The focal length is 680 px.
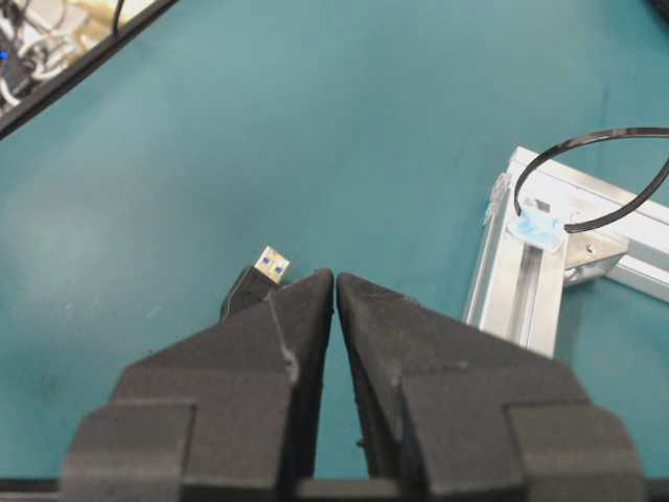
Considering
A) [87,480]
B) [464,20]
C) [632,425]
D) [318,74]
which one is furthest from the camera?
[464,20]

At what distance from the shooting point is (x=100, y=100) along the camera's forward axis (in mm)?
309

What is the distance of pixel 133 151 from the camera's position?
296 mm

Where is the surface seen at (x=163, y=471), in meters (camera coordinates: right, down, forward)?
(-0.019, 0.024, 0.078)

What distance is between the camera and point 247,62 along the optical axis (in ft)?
1.156

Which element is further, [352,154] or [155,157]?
[352,154]

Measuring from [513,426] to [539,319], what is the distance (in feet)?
0.616

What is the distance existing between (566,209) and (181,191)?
166 mm

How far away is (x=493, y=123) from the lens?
369 millimetres

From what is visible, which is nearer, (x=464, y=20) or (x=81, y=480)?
(x=81, y=480)

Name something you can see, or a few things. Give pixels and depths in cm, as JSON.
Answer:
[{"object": "plug", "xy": [262, 276], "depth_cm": 26.2}, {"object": "pale blue tape scrap", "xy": [538, 226], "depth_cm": 27.8}]

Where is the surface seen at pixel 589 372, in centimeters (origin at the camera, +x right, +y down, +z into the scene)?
(10.8, 4.7, 28.3)

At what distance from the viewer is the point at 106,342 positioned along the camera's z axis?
0.239 m

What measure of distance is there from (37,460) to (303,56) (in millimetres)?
244

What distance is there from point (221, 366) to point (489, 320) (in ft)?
0.566

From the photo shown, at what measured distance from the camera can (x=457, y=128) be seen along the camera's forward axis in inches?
14.19

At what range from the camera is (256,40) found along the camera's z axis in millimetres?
365

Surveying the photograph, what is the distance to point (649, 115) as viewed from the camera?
1.342 ft
